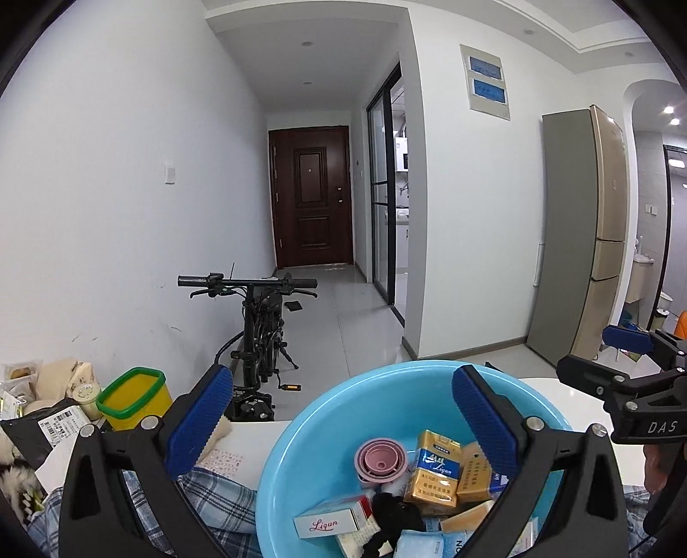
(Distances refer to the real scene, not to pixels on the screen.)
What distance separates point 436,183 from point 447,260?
451mm

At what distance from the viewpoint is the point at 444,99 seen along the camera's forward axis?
1130 millimetres

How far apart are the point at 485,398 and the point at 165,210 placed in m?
1.24

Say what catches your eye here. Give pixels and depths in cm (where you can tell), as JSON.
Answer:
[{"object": "black bicycle", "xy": [257, 335]}, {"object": "pink collapsible cup", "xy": [380, 459], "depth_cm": 23.9}, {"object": "plaid cloth", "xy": [214, 493], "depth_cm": 19.4}, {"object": "light blue plastic basin", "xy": [343, 386], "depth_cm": 26.8}]

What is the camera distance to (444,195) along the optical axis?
1330mm

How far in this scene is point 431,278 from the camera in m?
1.49

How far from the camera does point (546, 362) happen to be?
148.4cm

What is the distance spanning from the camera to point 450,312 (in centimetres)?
159.0

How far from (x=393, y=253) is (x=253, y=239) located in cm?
144.5

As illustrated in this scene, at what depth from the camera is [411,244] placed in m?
1.64

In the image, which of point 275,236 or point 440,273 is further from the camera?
point 275,236

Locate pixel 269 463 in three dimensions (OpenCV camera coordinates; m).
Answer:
(-0.065, 0.152, 0.189)

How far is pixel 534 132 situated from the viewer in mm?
1199

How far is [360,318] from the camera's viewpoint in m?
2.44

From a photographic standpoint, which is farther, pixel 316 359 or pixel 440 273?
pixel 316 359

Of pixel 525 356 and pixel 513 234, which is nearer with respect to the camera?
pixel 513 234

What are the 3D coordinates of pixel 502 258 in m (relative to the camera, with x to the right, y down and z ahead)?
(1.038, -0.204, 1.492)

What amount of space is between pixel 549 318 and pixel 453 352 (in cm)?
78.6
